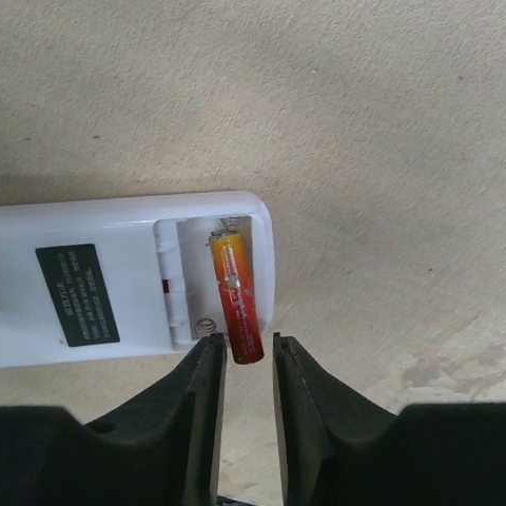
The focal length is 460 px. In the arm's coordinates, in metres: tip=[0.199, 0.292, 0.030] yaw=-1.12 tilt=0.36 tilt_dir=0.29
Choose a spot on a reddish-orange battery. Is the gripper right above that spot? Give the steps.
Reddish-orange battery: at (226, 241)
Where the gripper would land: (249, 340)
Gap right in the image ≈ -0.008 m
Gap up in the image ≈ 0.033 m
Image right, in the arm's axes = (cos(yaw), sin(yaw)) = (cos(-1.12), sin(-1.12)) = (0.436, -0.900)
Image up, in the arm's axes = (-sin(yaw), cos(yaw)) = (0.900, 0.436)
Move = gap right × image right + gap up × image up = -0.008 × (0.436, -0.900) + 0.033 × (0.900, 0.436) = (0.026, 0.022) m
Target = tip + move = (0.199, 0.292) + (0.026, 0.022) = (0.225, 0.314) m
Length of the move = √(0.026² + 0.022²) = 0.034 m
Lined up (within 0.02 m)? 0.034 ≥ 0.02, so no
